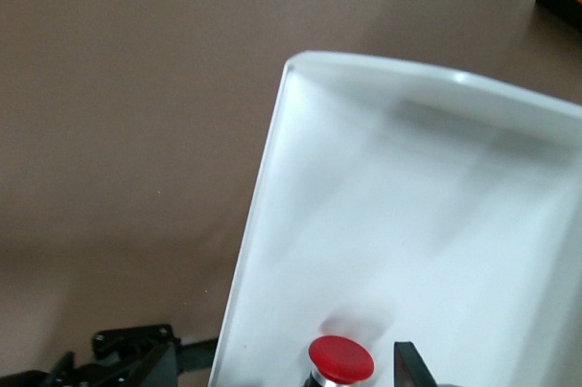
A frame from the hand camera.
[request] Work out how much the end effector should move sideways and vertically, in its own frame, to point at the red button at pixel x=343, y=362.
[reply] Right: 3.1 cm / down: 2.7 cm
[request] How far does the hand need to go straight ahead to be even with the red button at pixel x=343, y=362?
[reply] 3.9 cm
